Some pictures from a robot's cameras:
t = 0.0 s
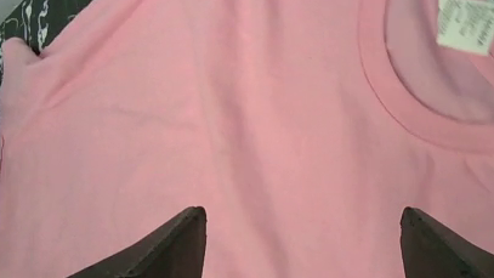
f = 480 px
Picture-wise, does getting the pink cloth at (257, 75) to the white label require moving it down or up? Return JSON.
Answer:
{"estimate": "up"}
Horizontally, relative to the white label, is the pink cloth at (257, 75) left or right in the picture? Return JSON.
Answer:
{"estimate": "left"}
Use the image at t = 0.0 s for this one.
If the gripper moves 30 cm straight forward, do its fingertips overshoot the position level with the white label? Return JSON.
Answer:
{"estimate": true}
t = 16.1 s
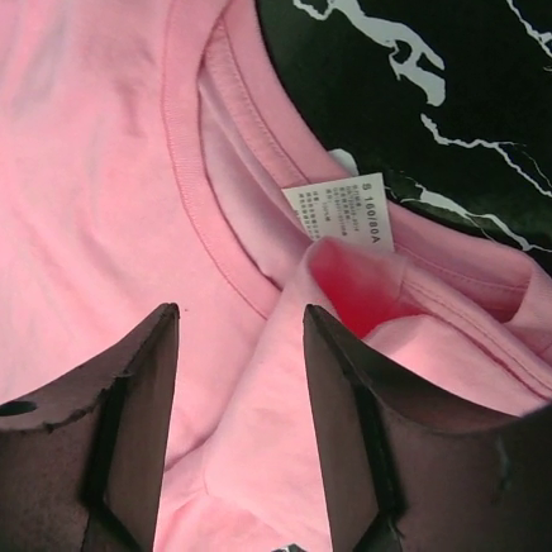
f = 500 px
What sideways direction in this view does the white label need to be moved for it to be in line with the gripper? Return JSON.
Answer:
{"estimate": "left"}
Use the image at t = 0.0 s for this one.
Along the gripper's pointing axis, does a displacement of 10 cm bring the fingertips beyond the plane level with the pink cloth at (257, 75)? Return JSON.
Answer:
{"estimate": false}
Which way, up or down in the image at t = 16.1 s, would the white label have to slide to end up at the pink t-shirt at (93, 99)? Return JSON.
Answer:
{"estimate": "up"}
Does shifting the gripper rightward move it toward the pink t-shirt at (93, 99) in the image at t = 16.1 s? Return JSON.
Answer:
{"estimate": false}
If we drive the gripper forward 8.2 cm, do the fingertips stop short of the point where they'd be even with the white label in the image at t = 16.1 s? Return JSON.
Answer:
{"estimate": false}
